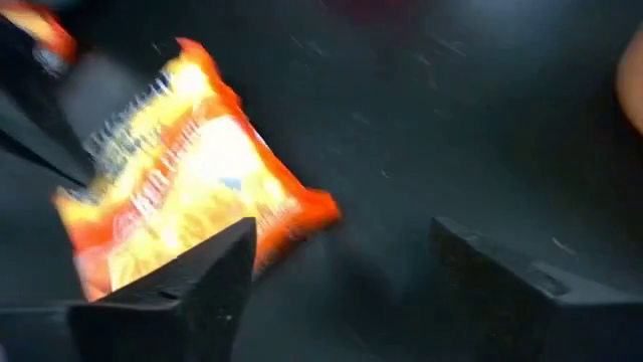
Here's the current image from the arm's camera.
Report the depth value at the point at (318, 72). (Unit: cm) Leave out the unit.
18.9

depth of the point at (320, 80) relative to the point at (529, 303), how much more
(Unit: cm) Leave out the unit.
12.2

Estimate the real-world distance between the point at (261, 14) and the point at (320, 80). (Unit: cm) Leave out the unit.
6.9

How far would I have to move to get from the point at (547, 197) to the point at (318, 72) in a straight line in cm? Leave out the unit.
12.9

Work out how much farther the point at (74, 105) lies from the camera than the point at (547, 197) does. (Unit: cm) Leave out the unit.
10.5

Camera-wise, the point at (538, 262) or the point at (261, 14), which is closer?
point at (538, 262)

